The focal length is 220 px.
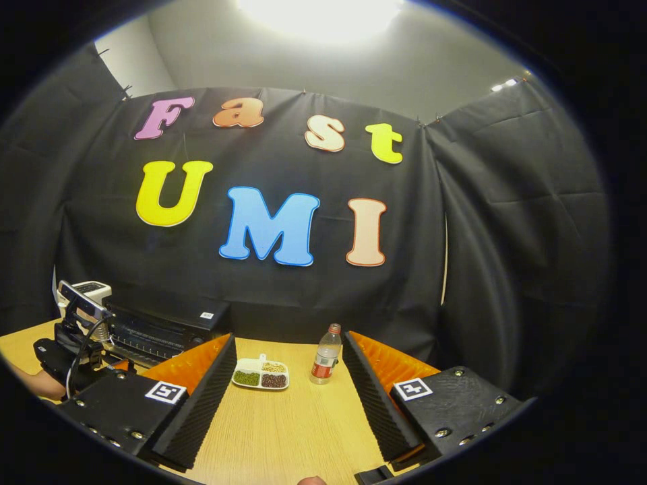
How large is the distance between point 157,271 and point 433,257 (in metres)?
1.104

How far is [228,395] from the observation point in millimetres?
353

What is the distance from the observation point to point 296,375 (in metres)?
0.510

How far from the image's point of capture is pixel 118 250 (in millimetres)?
586

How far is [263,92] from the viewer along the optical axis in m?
0.804

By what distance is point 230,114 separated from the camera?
0.747 m

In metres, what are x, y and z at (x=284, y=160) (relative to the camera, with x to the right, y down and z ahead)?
(-0.140, -0.356, 0.765)

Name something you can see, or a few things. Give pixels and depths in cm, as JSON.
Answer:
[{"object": "food tray", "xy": [260, 374], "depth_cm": 46.8}]

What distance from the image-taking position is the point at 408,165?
0.902m

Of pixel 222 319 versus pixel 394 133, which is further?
pixel 394 133

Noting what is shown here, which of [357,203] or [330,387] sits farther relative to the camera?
[357,203]

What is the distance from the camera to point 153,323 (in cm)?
36.2

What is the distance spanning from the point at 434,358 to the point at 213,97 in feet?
5.673

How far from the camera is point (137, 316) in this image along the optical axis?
1.161 feet

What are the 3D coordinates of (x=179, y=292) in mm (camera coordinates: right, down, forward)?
(-512, 205, 637)

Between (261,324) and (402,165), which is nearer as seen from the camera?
(261,324)

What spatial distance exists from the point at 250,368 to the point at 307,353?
235 millimetres

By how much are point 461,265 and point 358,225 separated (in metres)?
0.483
